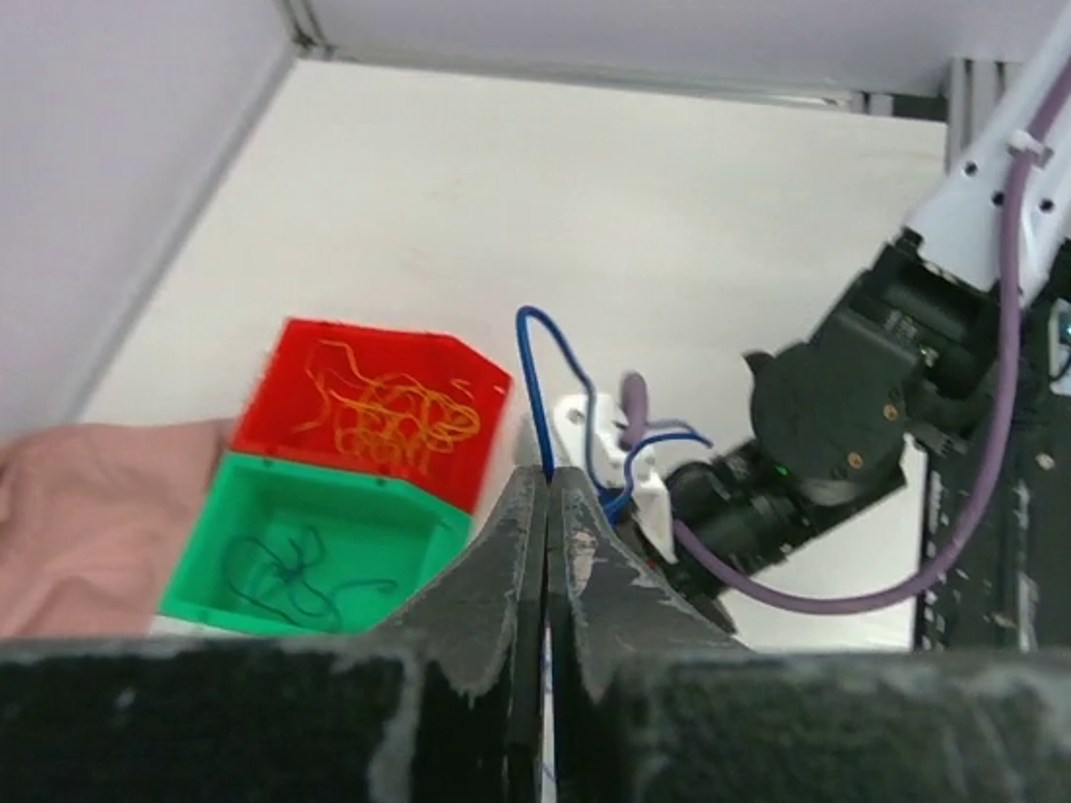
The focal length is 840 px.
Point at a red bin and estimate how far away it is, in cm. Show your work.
Position in the image: (378, 401)
Endpoints: (265, 373), (497, 434)
Size in the image = sqrt((497 - 265)^2 + (434 - 373)^2) = 240 px
Real size: about 18.5 cm
Distance from the camera = focal length * real size / size in the image = 840 * 18.5 / 240 = 64.8 cm
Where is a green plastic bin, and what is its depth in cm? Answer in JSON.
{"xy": [319, 541], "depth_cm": 64.9}
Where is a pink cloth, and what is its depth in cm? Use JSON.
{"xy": [39, 560], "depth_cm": 64.9}
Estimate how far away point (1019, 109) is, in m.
0.349
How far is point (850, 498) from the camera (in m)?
0.333
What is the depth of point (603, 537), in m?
0.106
